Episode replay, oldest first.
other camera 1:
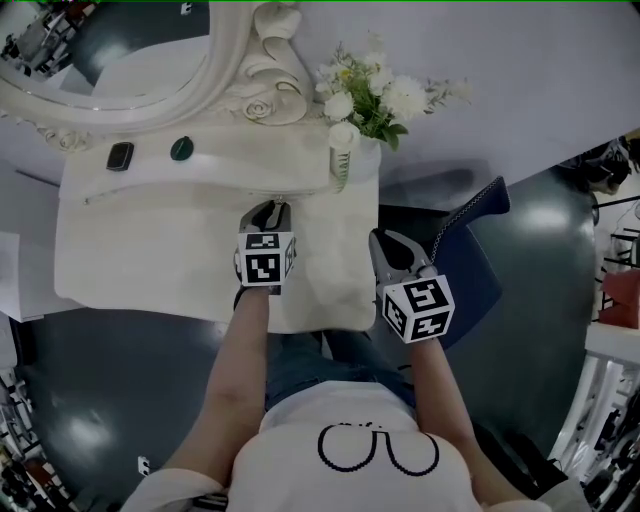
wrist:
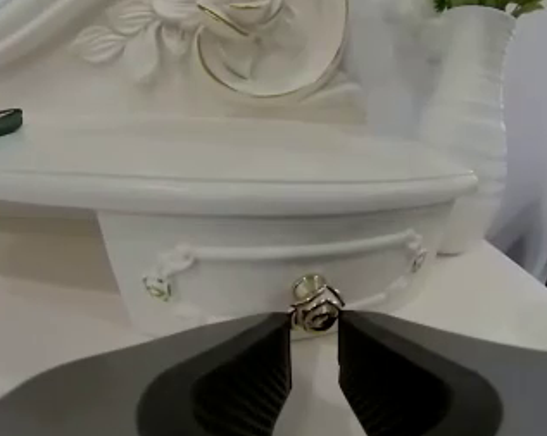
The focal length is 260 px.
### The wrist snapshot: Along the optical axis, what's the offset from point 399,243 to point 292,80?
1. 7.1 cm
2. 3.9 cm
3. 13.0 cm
1

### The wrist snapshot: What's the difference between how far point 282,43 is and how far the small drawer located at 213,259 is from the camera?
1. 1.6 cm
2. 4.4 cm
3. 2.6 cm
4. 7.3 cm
4

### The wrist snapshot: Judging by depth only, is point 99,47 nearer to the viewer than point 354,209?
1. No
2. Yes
1

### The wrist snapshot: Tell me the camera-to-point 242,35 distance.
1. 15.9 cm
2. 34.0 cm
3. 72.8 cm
1

